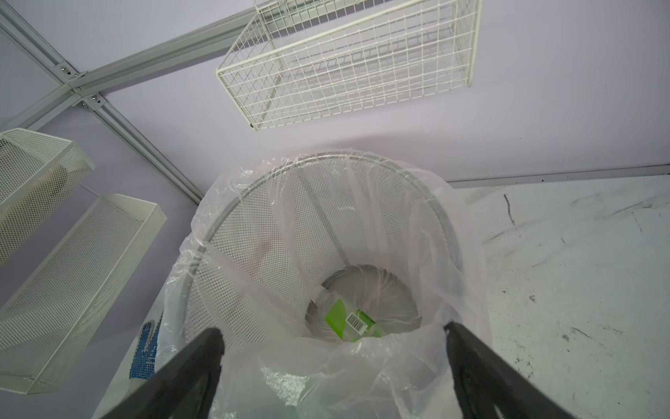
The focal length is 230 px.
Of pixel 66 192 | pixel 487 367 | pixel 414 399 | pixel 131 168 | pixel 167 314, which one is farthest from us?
pixel 131 168

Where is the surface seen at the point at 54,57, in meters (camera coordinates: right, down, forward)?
(-0.563, -0.278, 0.479)

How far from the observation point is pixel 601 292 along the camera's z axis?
1.165ft

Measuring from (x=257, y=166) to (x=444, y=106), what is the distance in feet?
1.148

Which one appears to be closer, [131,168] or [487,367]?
[487,367]

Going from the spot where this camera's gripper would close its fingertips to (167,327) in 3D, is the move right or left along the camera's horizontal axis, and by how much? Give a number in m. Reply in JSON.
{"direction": "left", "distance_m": 0.147}

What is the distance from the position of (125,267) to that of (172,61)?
15.12 inches

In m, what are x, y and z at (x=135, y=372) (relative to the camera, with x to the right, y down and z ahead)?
(-0.422, 0.344, 0.509)

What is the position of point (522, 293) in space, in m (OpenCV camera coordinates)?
(0.313, 0.139, 0.383)

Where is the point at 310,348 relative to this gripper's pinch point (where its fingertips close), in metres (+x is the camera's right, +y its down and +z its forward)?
(-0.016, 0.064, 0.102)

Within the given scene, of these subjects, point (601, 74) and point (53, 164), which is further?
point (53, 164)

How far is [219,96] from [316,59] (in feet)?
0.759

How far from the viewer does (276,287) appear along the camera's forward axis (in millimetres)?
373

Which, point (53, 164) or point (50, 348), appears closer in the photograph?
point (53, 164)

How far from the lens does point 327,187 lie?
320mm

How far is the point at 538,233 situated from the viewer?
42.7 cm

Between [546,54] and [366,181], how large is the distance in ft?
1.088

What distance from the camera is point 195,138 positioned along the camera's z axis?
60.1cm

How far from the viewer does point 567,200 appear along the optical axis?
1.459 ft

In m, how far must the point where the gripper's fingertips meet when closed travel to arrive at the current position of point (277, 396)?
0.113

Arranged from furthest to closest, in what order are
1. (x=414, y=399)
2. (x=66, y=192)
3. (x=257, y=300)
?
(x=66, y=192)
(x=257, y=300)
(x=414, y=399)

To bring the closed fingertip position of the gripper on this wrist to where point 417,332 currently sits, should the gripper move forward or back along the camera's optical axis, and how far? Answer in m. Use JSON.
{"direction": "forward", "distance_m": 0.058}

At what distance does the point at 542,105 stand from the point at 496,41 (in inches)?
5.84

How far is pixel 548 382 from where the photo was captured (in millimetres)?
318

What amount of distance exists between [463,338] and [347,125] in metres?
0.462

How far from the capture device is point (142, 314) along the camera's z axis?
0.609m

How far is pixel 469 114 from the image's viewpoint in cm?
43.4
